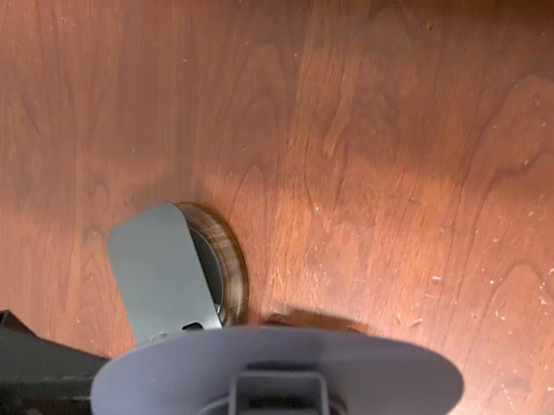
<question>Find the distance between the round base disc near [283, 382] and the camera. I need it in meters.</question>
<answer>The round base disc near [283, 382] sits about 0.087 meters away.</answer>
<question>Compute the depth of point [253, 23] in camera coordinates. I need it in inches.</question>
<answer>It's 10.4 inches away.</answer>
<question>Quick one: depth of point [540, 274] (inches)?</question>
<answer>It's 7.8 inches away.</answer>
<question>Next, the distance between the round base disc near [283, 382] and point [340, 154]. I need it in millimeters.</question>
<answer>Roughly 168 millimeters.</answer>
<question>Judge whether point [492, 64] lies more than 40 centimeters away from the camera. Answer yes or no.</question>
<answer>no</answer>
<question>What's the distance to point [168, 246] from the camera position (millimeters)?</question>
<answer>276 millimeters.</answer>
